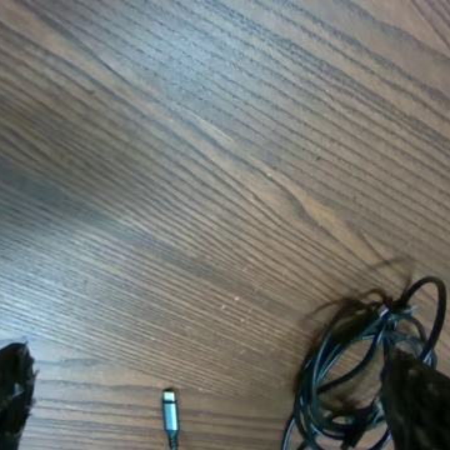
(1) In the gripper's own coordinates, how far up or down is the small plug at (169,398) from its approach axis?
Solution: Down 170 mm.
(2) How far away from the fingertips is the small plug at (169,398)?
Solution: 221 mm.
